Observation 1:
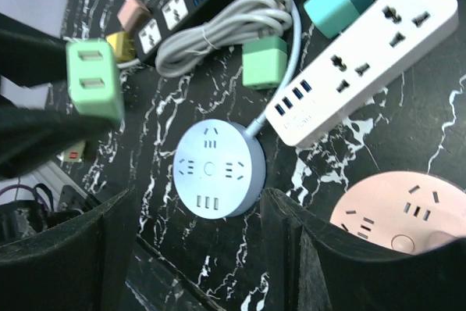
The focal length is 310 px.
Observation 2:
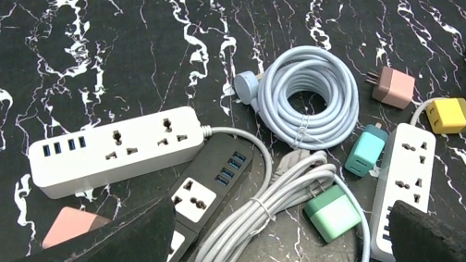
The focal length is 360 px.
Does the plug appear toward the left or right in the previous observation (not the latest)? Left
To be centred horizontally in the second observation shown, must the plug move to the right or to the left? Left
